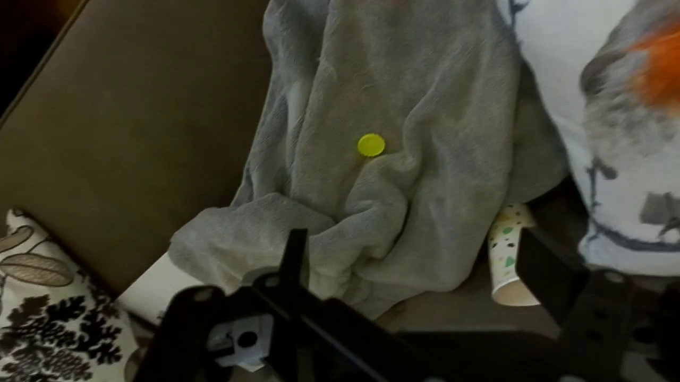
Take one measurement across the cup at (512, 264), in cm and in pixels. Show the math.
Real size ~ 12.3 cm
Opposite edges: (509, 205), (515, 306)
Size in the image = sqrt((515 - 509)**2 + (306 - 205)**2) = 101 px
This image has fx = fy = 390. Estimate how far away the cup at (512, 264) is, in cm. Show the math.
Distance from the camera = focal length * real size / size in the image = 390 * 12.3 / 101 = 47.5 cm
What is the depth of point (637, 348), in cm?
11.5
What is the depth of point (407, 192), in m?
0.491
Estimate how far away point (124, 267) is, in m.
0.613
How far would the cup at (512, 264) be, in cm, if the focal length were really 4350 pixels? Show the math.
Distance from the camera = focal length * real size / size in the image = 4350 * 12.3 / 101 = 529.8 cm
